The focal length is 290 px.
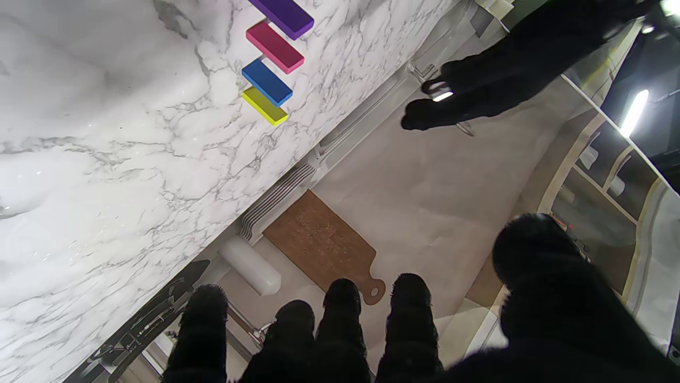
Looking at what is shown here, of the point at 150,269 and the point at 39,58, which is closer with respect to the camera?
the point at 39,58

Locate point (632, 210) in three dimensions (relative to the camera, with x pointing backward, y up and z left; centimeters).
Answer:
(-101.8, -5.1, -107.4)

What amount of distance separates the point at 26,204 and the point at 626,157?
1.593m

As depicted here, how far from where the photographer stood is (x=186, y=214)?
1.291 feet

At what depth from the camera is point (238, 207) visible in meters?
0.591

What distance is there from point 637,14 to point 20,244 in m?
0.452

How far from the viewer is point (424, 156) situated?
855 mm

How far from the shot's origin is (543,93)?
1.047 m

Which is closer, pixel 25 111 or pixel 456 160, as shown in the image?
pixel 25 111

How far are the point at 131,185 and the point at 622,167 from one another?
150.6cm

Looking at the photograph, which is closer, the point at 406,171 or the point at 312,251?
the point at 312,251

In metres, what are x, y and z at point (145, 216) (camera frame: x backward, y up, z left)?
(-0.302, -0.022, 0.195)

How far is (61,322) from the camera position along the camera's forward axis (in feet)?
1.041

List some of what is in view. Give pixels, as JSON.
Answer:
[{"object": "yellow domino", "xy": [264, 107]}]

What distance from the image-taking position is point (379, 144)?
84.0cm

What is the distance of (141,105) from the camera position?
0.618ft

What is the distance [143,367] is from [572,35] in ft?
2.693

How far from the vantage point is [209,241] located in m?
0.602
